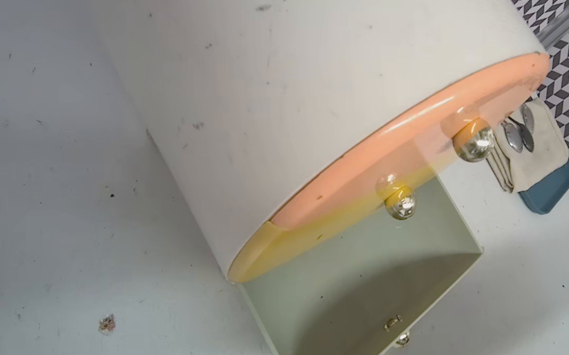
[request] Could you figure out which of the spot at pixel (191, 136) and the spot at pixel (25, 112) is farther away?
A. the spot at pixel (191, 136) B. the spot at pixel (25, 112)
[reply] B
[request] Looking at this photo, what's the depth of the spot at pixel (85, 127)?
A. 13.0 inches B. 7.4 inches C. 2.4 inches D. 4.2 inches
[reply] A
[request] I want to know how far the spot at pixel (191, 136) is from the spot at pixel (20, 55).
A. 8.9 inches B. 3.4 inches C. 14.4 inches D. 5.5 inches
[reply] A
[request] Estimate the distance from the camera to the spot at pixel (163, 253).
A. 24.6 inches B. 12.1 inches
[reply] B
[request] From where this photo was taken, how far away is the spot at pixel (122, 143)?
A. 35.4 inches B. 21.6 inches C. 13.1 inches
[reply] C
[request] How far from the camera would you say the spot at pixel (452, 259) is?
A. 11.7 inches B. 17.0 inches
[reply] A
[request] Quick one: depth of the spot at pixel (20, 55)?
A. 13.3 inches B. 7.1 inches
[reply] A
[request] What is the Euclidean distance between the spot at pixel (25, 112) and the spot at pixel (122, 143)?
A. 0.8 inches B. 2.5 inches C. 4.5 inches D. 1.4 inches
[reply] B
